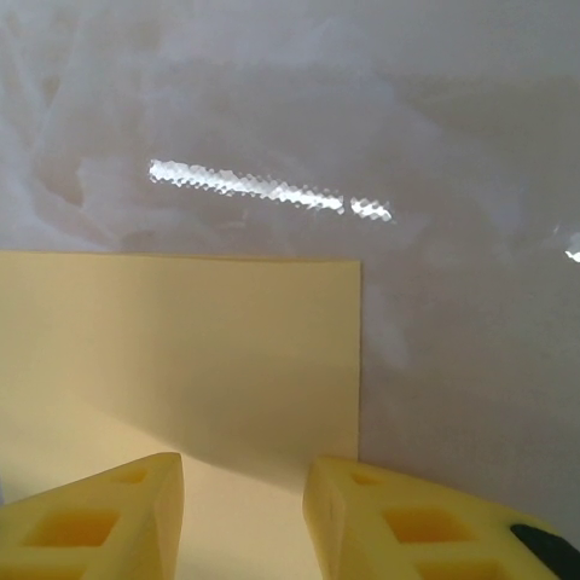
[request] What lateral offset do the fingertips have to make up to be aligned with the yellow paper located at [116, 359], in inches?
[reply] About 1.2 in to the left.
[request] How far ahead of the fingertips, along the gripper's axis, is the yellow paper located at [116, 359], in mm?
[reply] 19 mm more.
